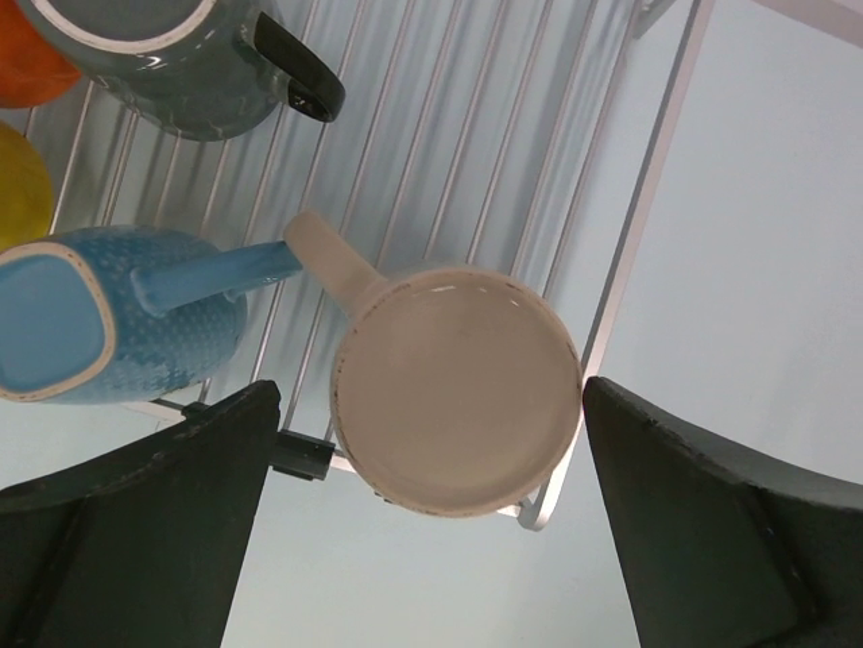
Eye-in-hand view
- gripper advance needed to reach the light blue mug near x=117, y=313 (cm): 3.6
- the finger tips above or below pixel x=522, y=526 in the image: above
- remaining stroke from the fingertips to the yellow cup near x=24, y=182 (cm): 13.0
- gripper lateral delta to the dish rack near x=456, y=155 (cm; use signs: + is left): -1.5
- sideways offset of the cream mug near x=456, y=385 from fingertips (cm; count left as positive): -0.8
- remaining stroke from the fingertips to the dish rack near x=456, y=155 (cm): 20.2
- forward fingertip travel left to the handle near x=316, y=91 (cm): 14.6
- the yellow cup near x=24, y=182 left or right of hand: left
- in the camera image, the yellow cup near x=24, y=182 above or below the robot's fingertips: above
